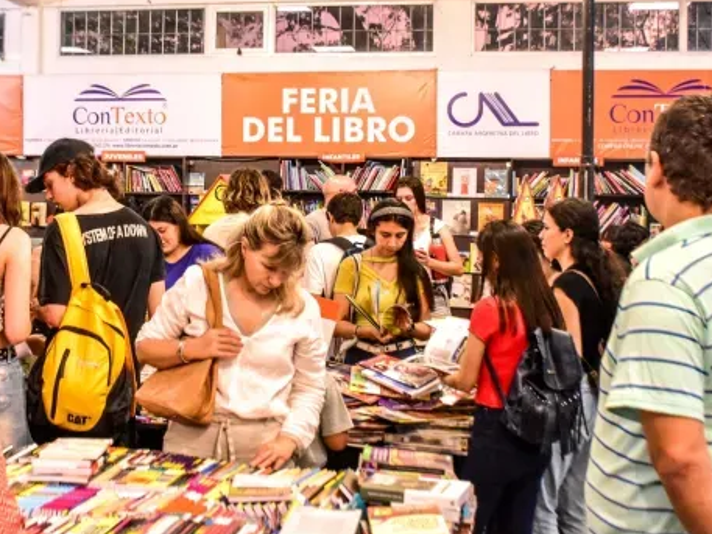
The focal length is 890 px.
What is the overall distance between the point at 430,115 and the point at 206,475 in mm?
6784

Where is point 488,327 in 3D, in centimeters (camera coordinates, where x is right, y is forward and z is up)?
(47, 327, -22)

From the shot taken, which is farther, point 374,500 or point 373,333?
point 373,333

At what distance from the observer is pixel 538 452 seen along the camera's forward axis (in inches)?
132

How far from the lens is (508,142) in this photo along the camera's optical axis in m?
8.82

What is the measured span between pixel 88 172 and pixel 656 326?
2328 millimetres

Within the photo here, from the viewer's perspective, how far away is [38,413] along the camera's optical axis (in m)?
2.99

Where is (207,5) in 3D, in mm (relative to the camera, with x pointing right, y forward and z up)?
(-1642, 9665, 2908)

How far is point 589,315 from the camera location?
362 cm

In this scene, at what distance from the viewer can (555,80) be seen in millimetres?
8763

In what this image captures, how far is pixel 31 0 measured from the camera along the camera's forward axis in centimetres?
962

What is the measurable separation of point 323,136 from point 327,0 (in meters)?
1.65

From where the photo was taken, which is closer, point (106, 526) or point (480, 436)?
point (106, 526)

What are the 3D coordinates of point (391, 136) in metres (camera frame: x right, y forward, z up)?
(0.35, 8.92, 1.31)

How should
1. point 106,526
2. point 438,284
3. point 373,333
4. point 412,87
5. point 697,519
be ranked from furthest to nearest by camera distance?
point 412,87 → point 438,284 → point 373,333 → point 106,526 → point 697,519

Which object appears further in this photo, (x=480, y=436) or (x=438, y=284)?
(x=438, y=284)

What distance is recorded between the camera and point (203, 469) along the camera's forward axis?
2.58m

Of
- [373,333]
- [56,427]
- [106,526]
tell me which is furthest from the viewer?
[373,333]

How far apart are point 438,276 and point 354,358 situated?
7.25ft

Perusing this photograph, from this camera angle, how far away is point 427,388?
3.70m

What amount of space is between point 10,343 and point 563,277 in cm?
213

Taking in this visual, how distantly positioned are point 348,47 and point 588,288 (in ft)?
21.5

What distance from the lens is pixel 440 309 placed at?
16.8 feet
